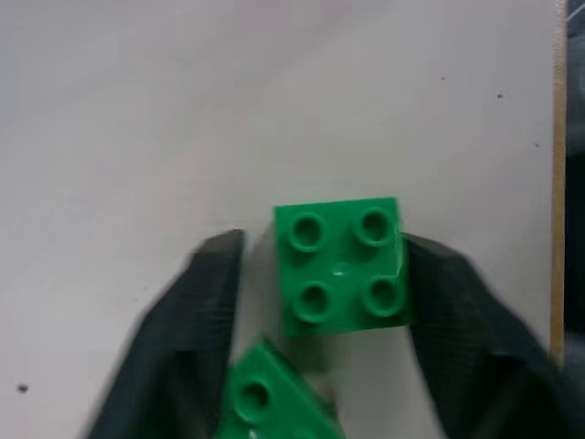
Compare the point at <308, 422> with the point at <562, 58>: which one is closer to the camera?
the point at <308, 422>
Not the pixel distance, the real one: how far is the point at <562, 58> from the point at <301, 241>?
about 4.0 in
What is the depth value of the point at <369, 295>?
about 3.3 in
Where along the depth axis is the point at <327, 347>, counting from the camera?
about 3.7 in
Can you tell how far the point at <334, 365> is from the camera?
about 3.7 in
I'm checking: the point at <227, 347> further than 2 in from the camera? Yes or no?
yes
